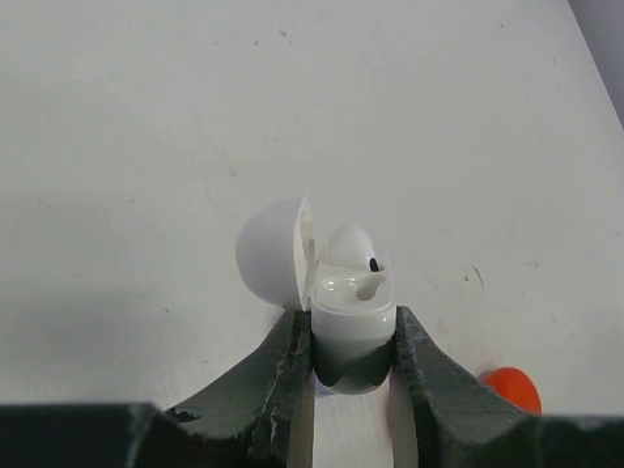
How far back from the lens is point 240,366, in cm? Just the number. 9.7
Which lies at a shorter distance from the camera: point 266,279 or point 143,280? point 266,279
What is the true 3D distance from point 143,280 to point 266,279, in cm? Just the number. 11.6
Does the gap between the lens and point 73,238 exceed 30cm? No.
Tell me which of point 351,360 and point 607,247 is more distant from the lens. point 607,247
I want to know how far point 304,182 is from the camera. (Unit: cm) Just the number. 30.1
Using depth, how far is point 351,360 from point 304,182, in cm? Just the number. 19.2
